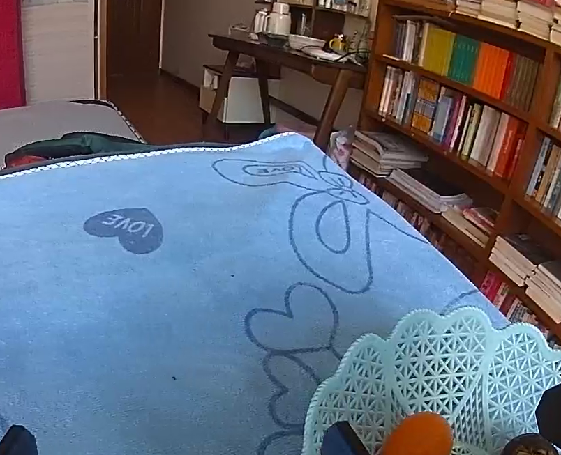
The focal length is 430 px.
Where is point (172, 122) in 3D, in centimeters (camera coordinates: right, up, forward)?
(-79.2, 83.4, 319.4)

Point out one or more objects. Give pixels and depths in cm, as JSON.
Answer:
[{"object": "blue towel", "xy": [114, 342], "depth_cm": 23.9}]

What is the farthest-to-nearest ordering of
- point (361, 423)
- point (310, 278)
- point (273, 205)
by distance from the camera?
point (273, 205) > point (310, 278) > point (361, 423)

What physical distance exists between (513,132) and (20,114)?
2092mm

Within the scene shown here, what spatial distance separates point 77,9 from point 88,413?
3.42 m

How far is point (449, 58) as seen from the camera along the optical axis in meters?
1.52

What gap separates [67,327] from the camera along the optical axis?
240 millimetres

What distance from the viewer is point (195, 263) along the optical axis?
31.9 cm

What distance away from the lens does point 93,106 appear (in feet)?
6.44

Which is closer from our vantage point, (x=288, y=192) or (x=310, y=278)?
(x=310, y=278)

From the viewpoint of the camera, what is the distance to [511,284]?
130.9cm

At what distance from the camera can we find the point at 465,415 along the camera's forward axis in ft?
0.74

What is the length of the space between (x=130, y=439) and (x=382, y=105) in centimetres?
186.9

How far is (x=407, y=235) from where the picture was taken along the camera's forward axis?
43.6cm

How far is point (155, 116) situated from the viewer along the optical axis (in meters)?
3.29

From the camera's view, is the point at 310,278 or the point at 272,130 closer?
the point at 310,278

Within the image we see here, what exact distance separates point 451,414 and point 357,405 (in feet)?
0.24

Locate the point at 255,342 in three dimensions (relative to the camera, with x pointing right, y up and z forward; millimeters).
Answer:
(-15, -73, 265)
